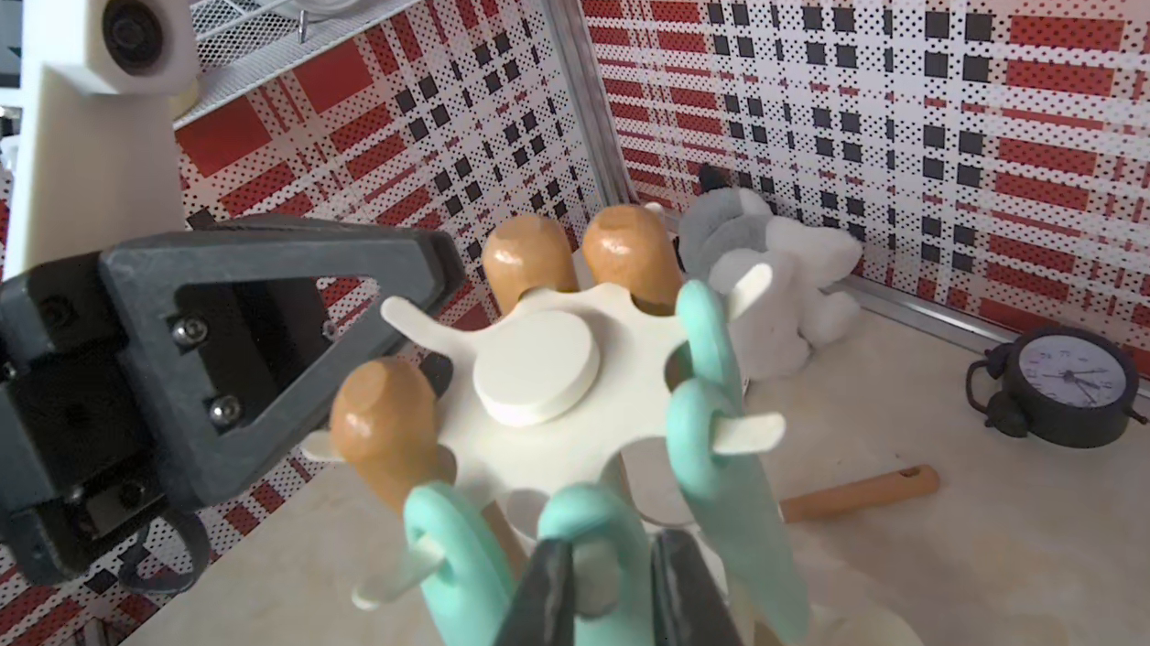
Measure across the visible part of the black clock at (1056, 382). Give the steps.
Actual span ≈ 9.2 cm
Opposite edges: (1049, 441), (1063, 328)
Span in pixels = sqrt((1063 - 1049)^2 + (441 - 328)^2) = 114 px
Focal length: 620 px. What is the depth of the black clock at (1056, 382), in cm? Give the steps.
Depth = focal length * actual span / span in pixels = 620 * 9.2 / 114 = 50.0 cm
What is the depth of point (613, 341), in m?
0.142
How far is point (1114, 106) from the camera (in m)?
0.447
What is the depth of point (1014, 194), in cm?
54.0
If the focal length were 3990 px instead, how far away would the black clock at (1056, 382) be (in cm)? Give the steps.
Depth = focal length * actual span / span in pixels = 3990 * 9.2 / 114 = 322.0 cm
